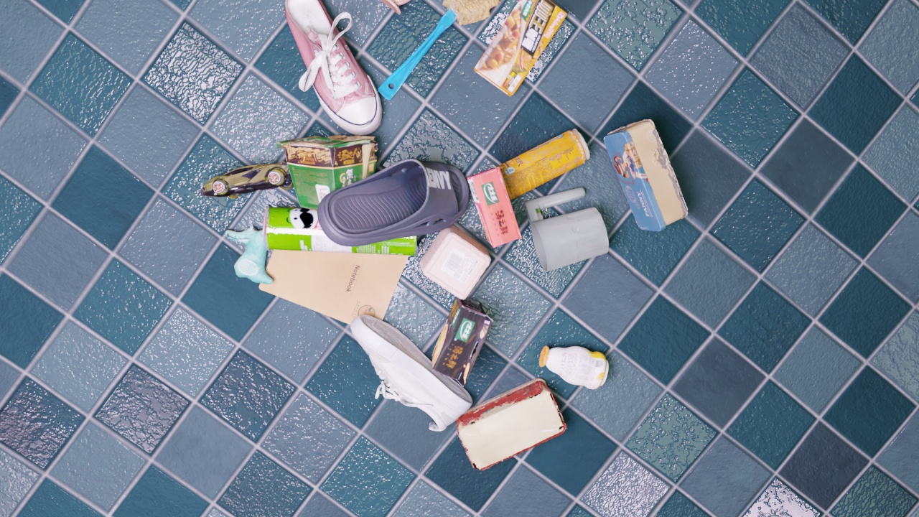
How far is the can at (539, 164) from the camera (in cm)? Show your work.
Edge pixels: (505, 183), (585, 141)
Physical size across the line of sight ≈ 14.4 cm
Apparent size = √((585 - 505)² + (183 - 141)²) = 90 px
Focal length ≈ 660 px
Depth = focal length · physical size / apparent size = 660 · 14.4 / 90 = 105.6 cm
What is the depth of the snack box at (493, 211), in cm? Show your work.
Edge pixels: (482, 172), (506, 243)
Physical size across the line of sight ≈ 11.7 cm
Apparent size = √((506 - 482)² + (243 - 172)²) = 75 px
Depth = focal length · physical size / apparent size = 660 · 11.7 / 75 = 103.0 cm
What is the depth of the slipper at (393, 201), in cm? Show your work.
Edge pixels: (318, 219), (468, 185)
Physical size across the line of sight ≈ 22.6 cm
Apparent size = √((468 - 318)² + (219 - 185)²) = 154 px
Depth = focal length · physical size / apparent size = 660 · 22.6 / 154 = 96.9 cm
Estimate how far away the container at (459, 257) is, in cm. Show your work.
Edge pixels: (472, 236), (438, 285)
Physical size across the line of sight ≈ 9.3 cm
Apparent size = √((472 - 438)² + (285 - 236)²) = 60 px
Depth = focal length · physical size / apparent size = 660 · 9.3 / 60 = 102.3 cm
